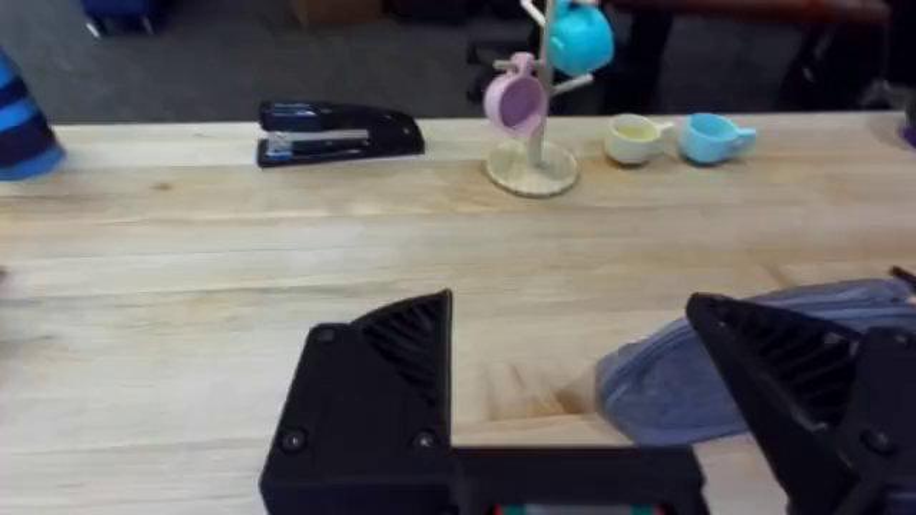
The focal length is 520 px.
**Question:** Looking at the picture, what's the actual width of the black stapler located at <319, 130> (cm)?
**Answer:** 5.8 centimeters

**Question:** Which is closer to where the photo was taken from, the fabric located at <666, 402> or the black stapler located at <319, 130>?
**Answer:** the fabric

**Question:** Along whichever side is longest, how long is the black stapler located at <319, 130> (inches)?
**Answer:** 6.7 inches

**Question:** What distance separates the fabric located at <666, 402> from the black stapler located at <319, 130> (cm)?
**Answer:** 43.0 centimeters

